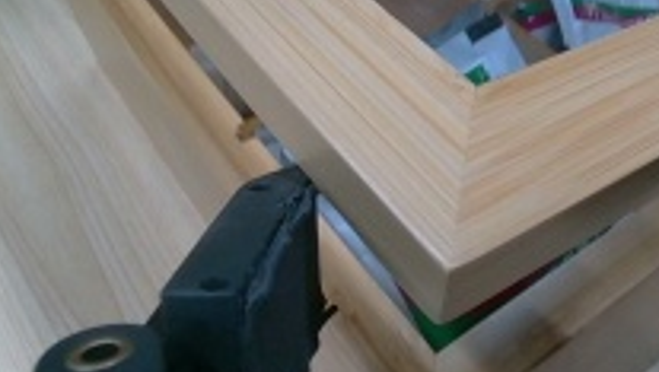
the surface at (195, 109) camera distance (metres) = 0.17
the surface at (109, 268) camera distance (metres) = 0.23
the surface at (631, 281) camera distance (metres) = 0.12
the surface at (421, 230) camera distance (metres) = 0.08
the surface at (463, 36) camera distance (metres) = 0.17
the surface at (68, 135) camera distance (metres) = 0.28
